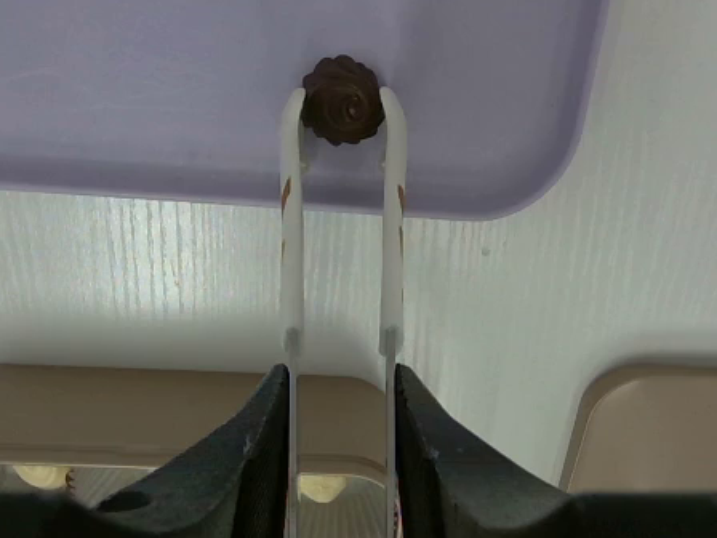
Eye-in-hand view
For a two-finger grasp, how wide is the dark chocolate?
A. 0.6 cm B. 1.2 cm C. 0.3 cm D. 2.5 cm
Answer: D. 2.5 cm
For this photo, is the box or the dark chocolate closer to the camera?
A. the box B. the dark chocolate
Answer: B. the dark chocolate
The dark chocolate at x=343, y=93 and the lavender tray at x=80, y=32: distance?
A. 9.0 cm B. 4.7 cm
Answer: A. 9.0 cm
